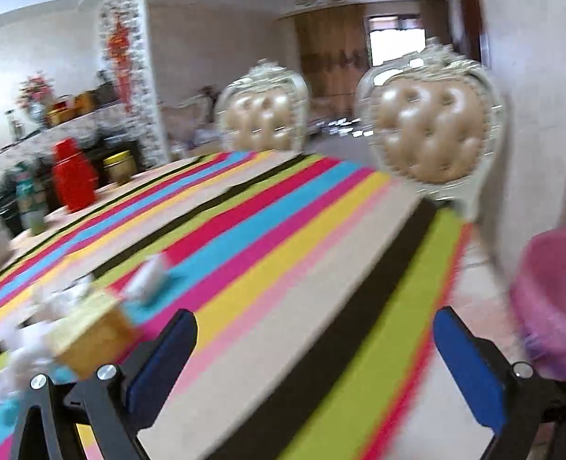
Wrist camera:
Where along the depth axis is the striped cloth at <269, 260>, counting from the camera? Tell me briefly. In this image, the depth of the striped cloth at <269, 260> is roughly 13.9 in.
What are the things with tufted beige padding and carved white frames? Ornate chairs
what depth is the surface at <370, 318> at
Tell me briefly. The distance from the camera to the surface at <370, 318> is 9.5 in.
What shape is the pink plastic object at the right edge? The part of it in view looks rounded.
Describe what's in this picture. A gripper's two dark blue fingers are in front of a long table with a colourful striped cloth, with ornate tufted chairs behind it and some items on the left.
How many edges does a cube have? A cube has twelve edges.
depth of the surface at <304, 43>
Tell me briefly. The surface at <304, 43> sits 186.6 in from the camera.
